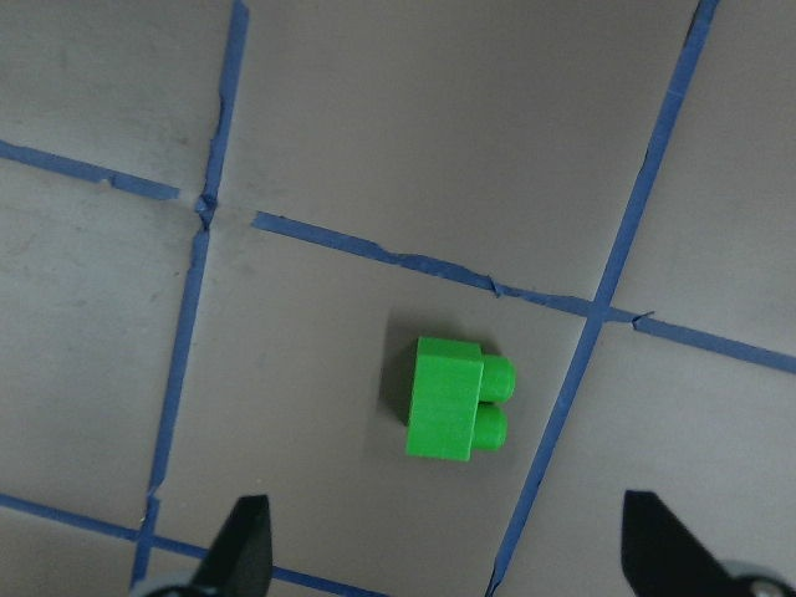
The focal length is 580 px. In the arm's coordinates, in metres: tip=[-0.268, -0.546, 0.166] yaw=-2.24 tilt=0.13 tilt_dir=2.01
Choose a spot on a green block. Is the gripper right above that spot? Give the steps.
Green block: pixel (460, 382)
Where the gripper would land: (438, 324)
Offset right in the picture ≈ 0.012 m
Offset up in the picture ≈ -0.025 m
Picture right, in the arm's axes = (cos(yaw), sin(yaw)) = (cos(-2.24), sin(-2.24)) = (-0.620, -0.784)
Picture up, in the arm's axes = (-sin(yaw), cos(yaw)) = (0.784, -0.620)
Move = offset right · picture right + offset up · picture up = 0.012 · (-0.620, -0.784) + (-0.025) · (0.784, -0.620) = (-0.027, 0.006) m
Goal = tip + move = (-0.268, -0.546) + (-0.027, 0.006) = (-0.295, -0.540) m
Distance to move = √((-0.027)² + 0.006²) = 0.028 m
Lined up (within 0.02 m)? 0.028 ≥ 0.02, so no
